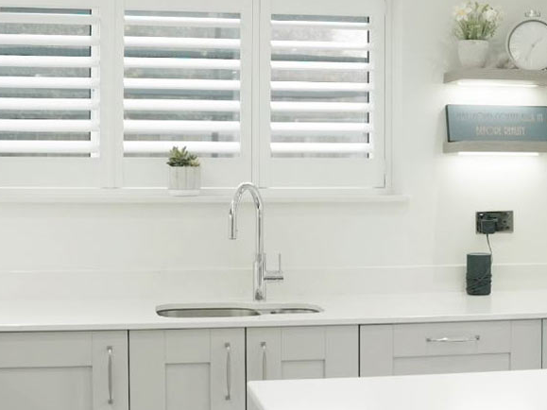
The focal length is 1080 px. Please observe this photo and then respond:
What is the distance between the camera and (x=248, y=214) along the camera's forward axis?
4279 mm

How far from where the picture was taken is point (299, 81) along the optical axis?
14.3 feet

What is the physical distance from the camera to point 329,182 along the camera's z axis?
14.3 feet

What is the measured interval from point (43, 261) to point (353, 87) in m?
1.37

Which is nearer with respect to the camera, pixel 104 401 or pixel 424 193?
pixel 104 401

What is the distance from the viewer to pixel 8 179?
4.26m

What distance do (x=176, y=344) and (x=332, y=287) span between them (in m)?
0.86

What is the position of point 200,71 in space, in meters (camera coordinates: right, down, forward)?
(-0.28, -0.53, 4.30)

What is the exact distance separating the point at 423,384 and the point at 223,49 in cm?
216

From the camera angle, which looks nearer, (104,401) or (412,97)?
(104,401)

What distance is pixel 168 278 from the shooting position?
4255mm

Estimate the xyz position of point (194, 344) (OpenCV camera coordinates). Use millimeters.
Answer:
(-254, 455, 3650)

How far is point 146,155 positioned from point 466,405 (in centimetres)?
232

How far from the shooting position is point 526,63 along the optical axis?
13.7 ft

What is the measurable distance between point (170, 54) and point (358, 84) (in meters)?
0.76

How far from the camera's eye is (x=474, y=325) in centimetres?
376

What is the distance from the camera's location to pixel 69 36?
4.25m

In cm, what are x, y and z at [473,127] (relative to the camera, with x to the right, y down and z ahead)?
(80, -31, 425)

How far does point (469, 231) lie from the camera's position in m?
4.36

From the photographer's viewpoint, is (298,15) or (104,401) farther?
(298,15)

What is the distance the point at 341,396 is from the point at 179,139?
2.09 m
